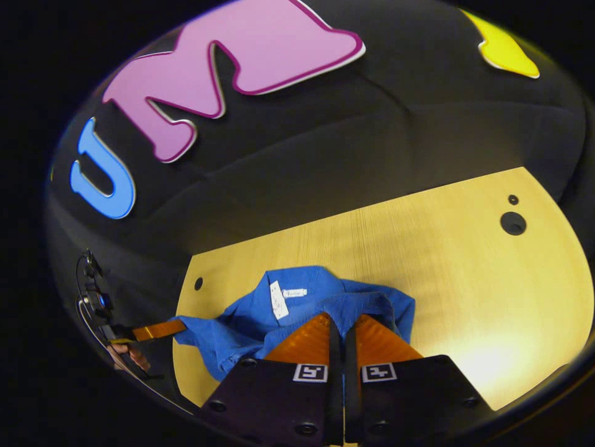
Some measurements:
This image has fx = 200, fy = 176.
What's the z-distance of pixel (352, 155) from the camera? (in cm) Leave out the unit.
27.4

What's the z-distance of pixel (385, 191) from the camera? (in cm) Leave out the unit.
35.1

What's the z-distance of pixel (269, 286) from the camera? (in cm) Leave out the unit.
39.6

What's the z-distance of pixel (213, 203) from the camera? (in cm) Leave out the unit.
39.5

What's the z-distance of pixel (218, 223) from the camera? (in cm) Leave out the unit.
47.2

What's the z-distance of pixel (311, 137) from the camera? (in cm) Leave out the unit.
24.8

